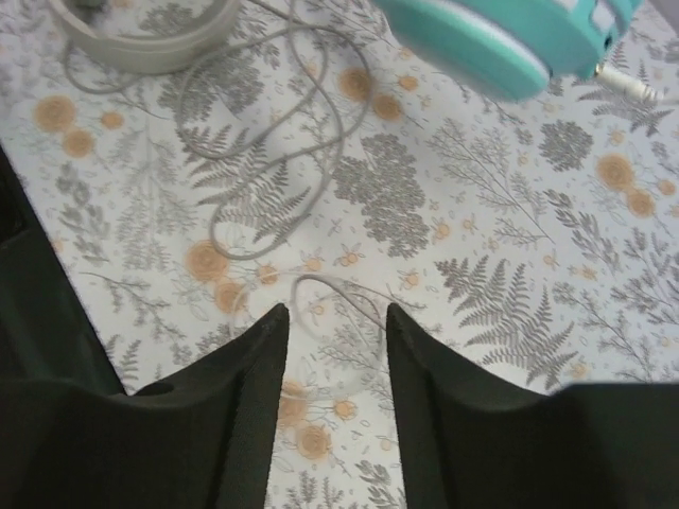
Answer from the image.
Input: Suppose the white-grey headphones near (x=131, y=53) and a cup placed at the exact middle of the image trade positions. Which way does the cup travel, left or right?
Output: Left.
Input: After the teal headphones near (x=501, y=47) and the white-grey headphones near (x=131, y=53) trade places, the teal headphones near (x=501, y=47) ends up on which side of where it started in the image, left or right?
Output: Left.
Input: Suppose a depth sensor's output is colored so far things are bright and near things are dark. Which of the white-grey headphones near (x=131, y=53) or the teal headphones near (x=501, y=47) shows up darker?
Output: The teal headphones.
Input: With one ping from a sonar on the camera, would it pick up the echo off the teal headphones near (x=501, y=47) before the one off the white-grey headphones near (x=131, y=53)?
Output: Yes.
Input: For someone facing the lens head-on, which arm, right or left, would have to reach across their body to touch the teal headphones near (x=501, y=47)?
Output: Right.
